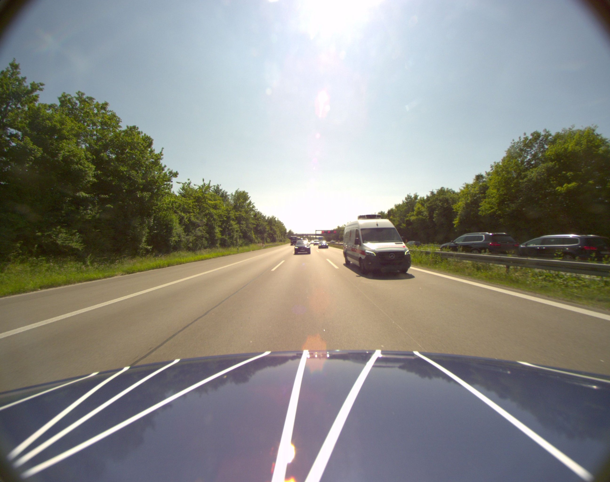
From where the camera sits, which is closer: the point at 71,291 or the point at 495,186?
the point at 71,291

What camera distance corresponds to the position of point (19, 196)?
37.1 feet

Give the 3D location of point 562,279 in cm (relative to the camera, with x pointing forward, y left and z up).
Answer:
(624, -747, -104)

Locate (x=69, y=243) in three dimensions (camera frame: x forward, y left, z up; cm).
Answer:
(1258, 1391, 2)

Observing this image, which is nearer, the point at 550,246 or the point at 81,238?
the point at 550,246

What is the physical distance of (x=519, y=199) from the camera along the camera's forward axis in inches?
1213

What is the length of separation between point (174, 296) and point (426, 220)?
57.5m

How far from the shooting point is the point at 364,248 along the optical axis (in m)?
11.8

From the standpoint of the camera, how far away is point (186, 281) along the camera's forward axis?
391 inches

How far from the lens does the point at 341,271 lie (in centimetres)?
1103

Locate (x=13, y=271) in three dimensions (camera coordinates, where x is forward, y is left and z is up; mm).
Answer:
(10034, 13716, -1321)

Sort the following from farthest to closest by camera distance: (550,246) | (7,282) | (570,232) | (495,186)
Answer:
(495,186) → (570,232) → (550,246) → (7,282)

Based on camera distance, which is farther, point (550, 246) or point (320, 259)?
point (320, 259)

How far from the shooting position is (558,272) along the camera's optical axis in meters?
6.14

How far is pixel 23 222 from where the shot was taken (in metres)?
11.0

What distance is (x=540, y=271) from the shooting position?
6.57 m

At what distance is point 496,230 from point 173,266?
144 feet

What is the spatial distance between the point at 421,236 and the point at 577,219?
3169cm

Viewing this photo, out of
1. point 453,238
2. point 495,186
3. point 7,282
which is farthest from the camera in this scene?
point 453,238

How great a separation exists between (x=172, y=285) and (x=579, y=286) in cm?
1379

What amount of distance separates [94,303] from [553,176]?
151ft

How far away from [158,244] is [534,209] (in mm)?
42298

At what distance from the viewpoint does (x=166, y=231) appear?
20.6m
